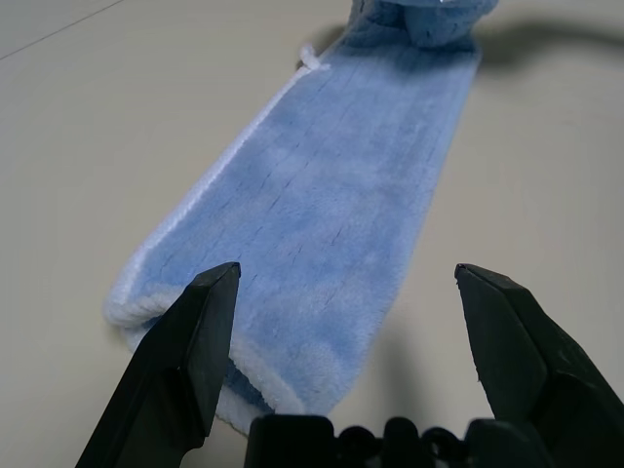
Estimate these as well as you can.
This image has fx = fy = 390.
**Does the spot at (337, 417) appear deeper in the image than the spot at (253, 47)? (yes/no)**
No

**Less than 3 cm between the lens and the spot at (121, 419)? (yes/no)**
No

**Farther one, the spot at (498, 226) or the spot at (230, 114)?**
spot at (230, 114)

